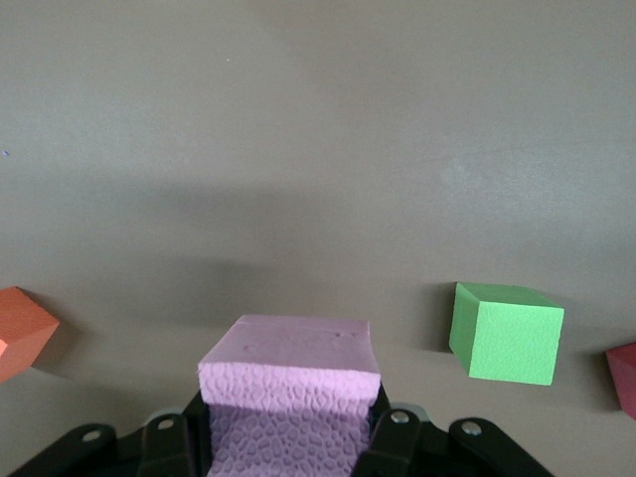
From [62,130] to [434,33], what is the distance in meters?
0.345

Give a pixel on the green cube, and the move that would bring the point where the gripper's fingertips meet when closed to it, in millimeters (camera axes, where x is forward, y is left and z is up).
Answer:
[507, 333], offset (119, -149, -9)

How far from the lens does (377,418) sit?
11.7 cm

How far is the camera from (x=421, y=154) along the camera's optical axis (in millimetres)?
328

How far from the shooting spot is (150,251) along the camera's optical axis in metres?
0.363

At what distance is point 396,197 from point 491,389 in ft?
0.642

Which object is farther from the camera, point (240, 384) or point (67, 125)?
point (67, 125)

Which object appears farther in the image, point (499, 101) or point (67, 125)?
point (67, 125)

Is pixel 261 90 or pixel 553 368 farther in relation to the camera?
pixel 261 90

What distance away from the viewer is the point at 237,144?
342mm

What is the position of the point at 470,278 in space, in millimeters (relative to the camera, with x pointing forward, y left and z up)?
(337, -132, -34)

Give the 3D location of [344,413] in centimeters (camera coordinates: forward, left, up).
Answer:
(12.3, -0.8, -5.6)

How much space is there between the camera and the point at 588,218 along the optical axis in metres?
0.321

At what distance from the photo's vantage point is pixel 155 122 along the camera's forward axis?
13.64 inches

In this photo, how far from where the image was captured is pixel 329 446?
123mm

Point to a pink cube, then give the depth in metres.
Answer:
(290, 376), 0.124 metres

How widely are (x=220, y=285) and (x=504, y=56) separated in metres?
0.315

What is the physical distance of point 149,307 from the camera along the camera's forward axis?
1.213 ft

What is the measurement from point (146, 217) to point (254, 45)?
18.3cm
